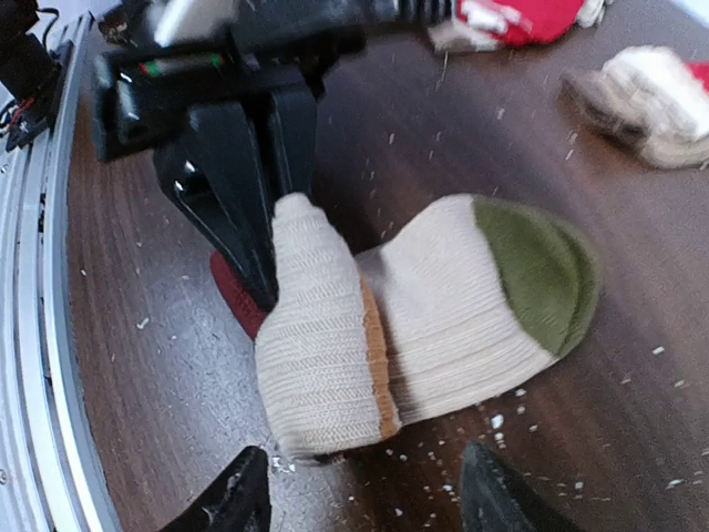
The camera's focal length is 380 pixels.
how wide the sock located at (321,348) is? 41 mm
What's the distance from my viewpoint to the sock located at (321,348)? 114 mm
